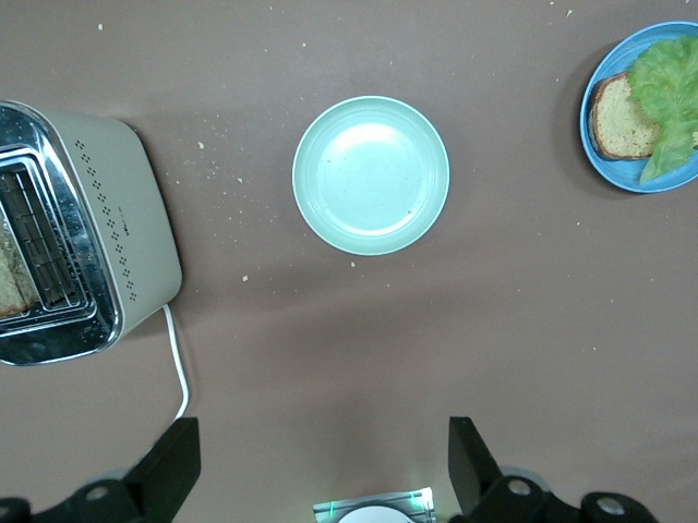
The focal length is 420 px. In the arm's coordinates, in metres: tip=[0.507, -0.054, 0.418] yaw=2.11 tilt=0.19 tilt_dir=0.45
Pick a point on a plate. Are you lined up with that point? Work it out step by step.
Plate: at (372, 160)
Going straight down, the gripper lands at: (349, 227)
Error right in the image ≈ 0.032 m
Error up in the image ≈ 0.086 m
Image right, in the arm's axes = (cos(yaw), sin(yaw)) = (cos(2.11), sin(2.11)) = (-0.513, 0.858)
Image up, in the arm's axes = (-sin(yaw), cos(yaw)) = (-0.858, -0.513)
Move = error right × image right + error up × image up = 0.032 × (-0.513, 0.858) + 0.086 × (-0.858, -0.513) = (-0.090, -0.017) m
Goal = tip + move = (0.507, -0.054) + (-0.090, -0.017) = (0.417, -0.071) m
Distance to move = √((-0.090)² + (-0.017)²) = 0.092 m
Lined up (within 0.02 m)? 0.092 ≥ 0.02, so no
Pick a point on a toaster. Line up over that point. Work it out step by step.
Toaster: at (91, 262)
Going straight down, the gripper lands at: (349, 227)
Error right in the image ≈ -0.242 m
Error up in the image ≈ 0.004 m
Image right, in the arm's axes = (cos(yaw), sin(yaw)) = (cos(2.11), sin(2.11)) = (-0.513, 0.858)
Image up, in the arm's axes = (-sin(yaw), cos(yaw)) = (-0.858, -0.513)
Move = error right × image right + error up × image up = -0.242 × (-0.513, 0.858) + 0.004 × (-0.858, -0.513) = (0.121, -0.210) m
Goal = tip + move = (0.507, -0.054) + (0.121, -0.210) = (0.628, -0.264) m
Distance to move = √(0.121² + (-0.210)²) = 0.242 m
Lined up before moving (within 0.02 m)? 0.242 ≥ 0.02, so no
